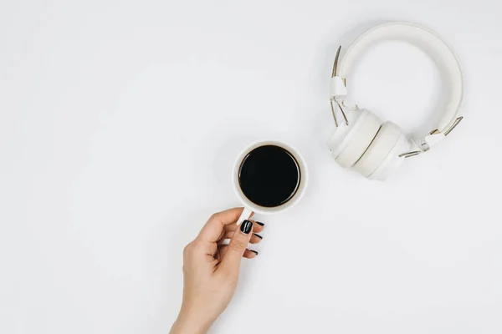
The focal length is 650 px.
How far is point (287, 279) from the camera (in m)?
0.798
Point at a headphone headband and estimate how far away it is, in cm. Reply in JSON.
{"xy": [420, 42], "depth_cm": 77.4}
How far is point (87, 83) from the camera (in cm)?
82.3
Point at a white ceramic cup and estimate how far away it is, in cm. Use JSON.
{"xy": [263, 209], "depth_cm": 72.6}
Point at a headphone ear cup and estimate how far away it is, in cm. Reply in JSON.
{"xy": [383, 152], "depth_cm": 72.8}
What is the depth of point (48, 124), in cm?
82.3
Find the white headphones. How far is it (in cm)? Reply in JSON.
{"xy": [368, 128], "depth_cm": 72.9}
